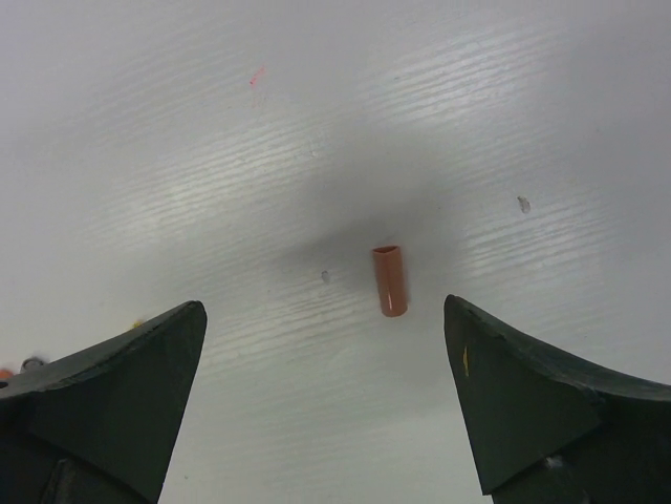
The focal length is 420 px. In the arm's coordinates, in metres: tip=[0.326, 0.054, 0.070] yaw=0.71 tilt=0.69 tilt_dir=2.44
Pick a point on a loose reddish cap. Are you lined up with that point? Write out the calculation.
Loose reddish cap: pixel (388, 279)
Going straight down, the gripper lands at: (339, 277)
Offset right in the image ≈ 0.023 m
Offset up in the image ≈ 0.002 m
Image right, in the arm's axes = (cos(yaw), sin(yaw)) = (cos(0.71), sin(0.71)) = (0.758, 0.652)
Image up, in the arm's axes = (-sin(yaw), cos(yaw)) = (-0.652, 0.758)
Move = offset right * image right + offset up * image up = 0.023 * (0.758, 0.652) + 0.002 * (-0.652, 0.758) = (0.016, 0.017) m
Target = tip + move = (0.326, 0.054) + (0.016, 0.017) = (0.342, 0.071) m
Length of the move = sqrt(0.016^2 + 0.017^2) = 0.023 m
Lined up (within 0.02 m)? 0.023 >= 0.02, so no
